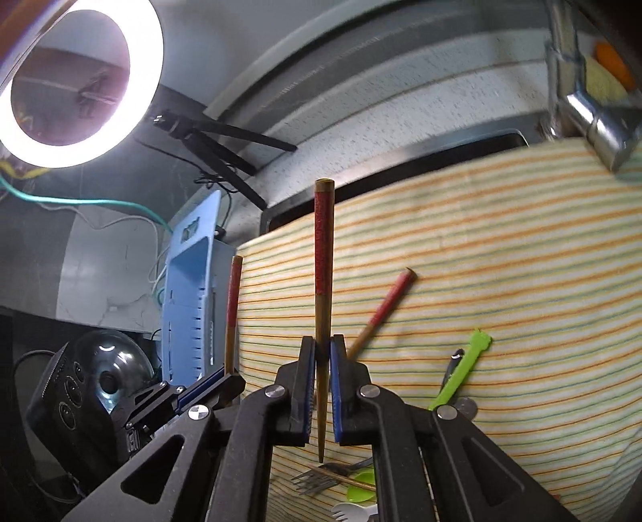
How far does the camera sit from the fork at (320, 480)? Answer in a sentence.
The range from the camera to the fork at (320, 480) is 17.4 centimeters.

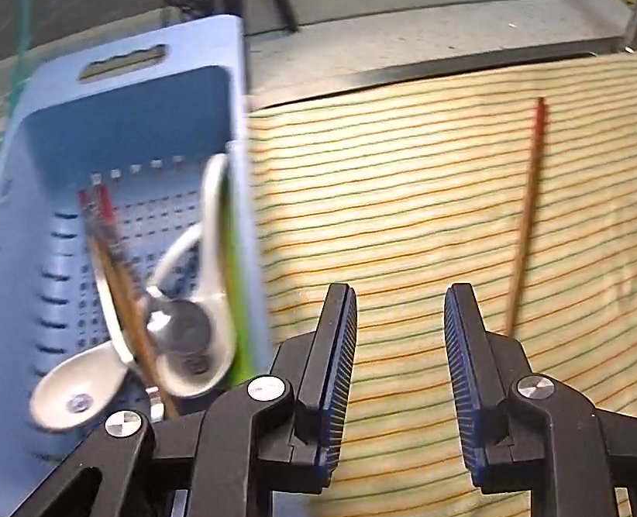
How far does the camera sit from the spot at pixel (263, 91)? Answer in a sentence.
The range from the camera to the spot at pixel (263, 91) is 39.2 centimeters.

